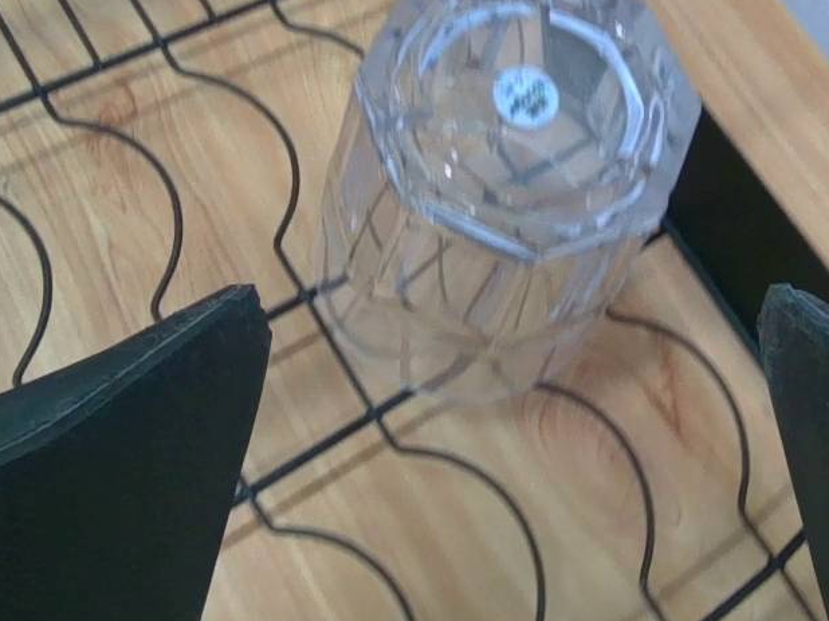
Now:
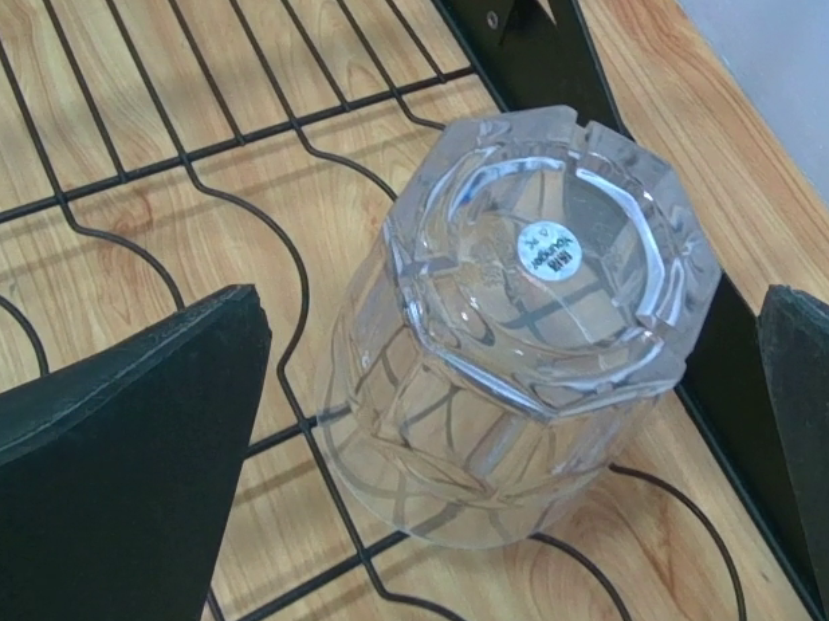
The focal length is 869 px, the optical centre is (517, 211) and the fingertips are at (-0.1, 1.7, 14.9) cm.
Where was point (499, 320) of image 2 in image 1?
[481, 169]
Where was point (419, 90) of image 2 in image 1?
out of view
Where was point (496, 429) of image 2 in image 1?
[490, 281]
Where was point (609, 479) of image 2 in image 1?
[610, 328]
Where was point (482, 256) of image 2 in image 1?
[457, 106]
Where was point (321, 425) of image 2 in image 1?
[322, 296]
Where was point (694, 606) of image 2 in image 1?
[699, 442]
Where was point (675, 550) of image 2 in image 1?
[679, 392]
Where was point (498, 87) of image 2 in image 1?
out of view
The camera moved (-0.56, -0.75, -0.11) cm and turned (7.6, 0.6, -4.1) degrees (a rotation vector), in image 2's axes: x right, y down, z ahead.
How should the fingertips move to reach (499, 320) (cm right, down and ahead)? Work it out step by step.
Match in image 1: (481, 169)
Lens distortion: small
Without the rotation = (481, 169) rotated by (-7.6, -0.6, 4.1) degrees = (471, 282)
Parallax in y = 282 - 320 = -38 px
Pixels from centre = 282 - 211 = 71 px
Depth = (focal length * move down - pixels from centre * move ahead) / parallax = (869 * (-0.75) - 71 * (-0.11)) / (-38) = (-651.75 - (-7.81)) / (-38) = -643.94 / (-38) = 16.9 cm
Right of the camera = (x - centre x) * depth / focal length = (499 - 517) * 16.9 / 869 = -0.4 cm
Down from the camera = (y - centre y) * depth / focal length = (320 - 211) * 16.9 / 869 = 2.1 cm
From the fingertips = (right, down, depth) - fingertips = (-0.4, 2.1, 16.9) - (-0.1, 1.7, 14.9) = (-0.3, 0.4, 2.0) cm
Is that point where the fingertips would close? maybe
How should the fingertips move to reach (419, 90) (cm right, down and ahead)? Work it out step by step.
Match in image 1: out of view, so can't triangulate
Depth ≈ 31.7 cm
Right of the camera = (x - centre x) * depth / focal length = (419 - 517) * 31.7 / 869 = -3.6 cm
Down from the camera = (y - centre y) * depth / focal length = (90 - 211) * 31.7 / 869 = -4.4 cm
From the fingertips = (right, down, depth) - fingertips = (-3.6, -4.4, 31.7) - (-0.1, 1.7, 14.9) = (-3.5, -6.1, 16.8) cm
Is that point where the fingertips would close? no
